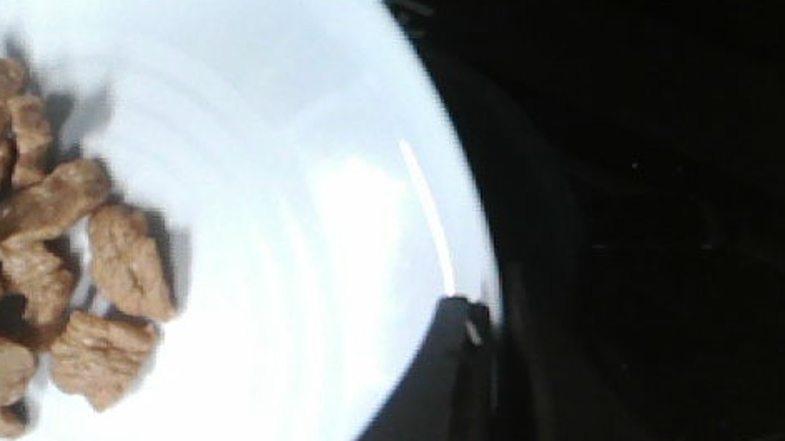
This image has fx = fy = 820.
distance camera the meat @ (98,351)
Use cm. Close to 14.0 centimeters.
